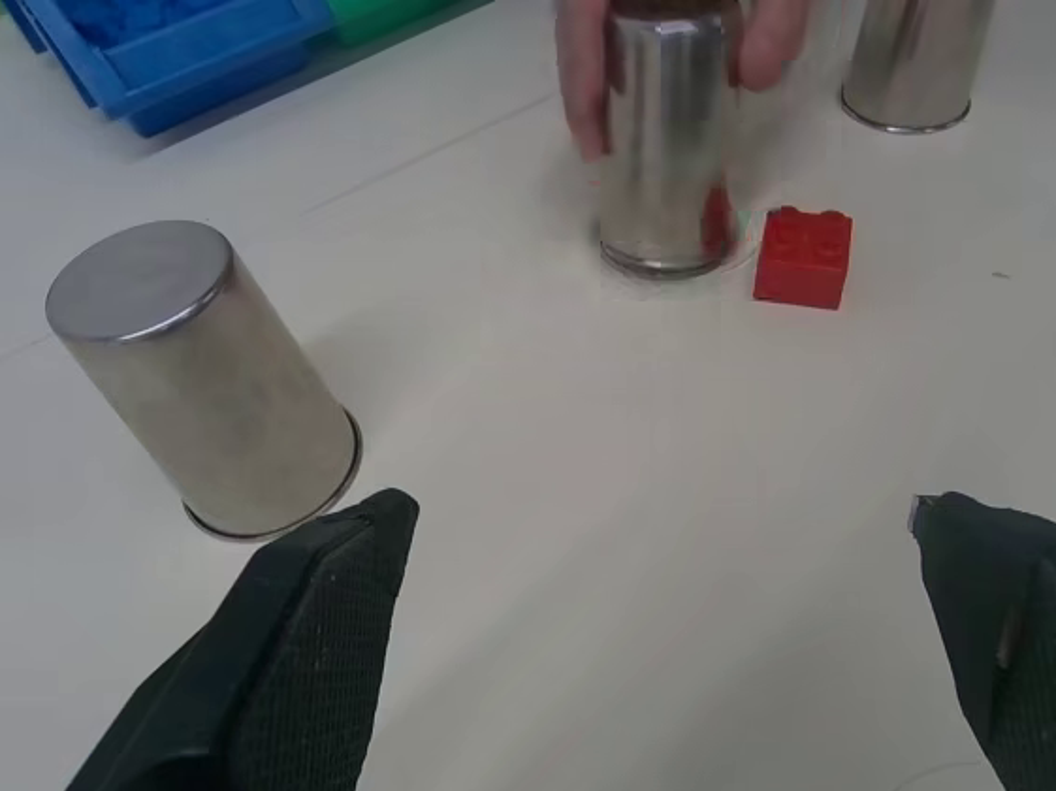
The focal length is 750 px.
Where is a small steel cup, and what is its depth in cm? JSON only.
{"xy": [159, 309], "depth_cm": 18.8}
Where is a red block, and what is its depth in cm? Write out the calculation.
Pixel: (808, 245)
Opposite edges: (761, 250), (847, 262)
Apparent size = sqrt((847 - 761)^2 + (262 - 250)^2) = 87 px
True size ≈ 3.0 cm
Depth = focal length * true size / apparent size = 750 * 3.0 / 87 = 25.9 cm
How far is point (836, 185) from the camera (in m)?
0.311
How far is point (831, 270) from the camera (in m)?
0.260
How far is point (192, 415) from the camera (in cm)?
20.7
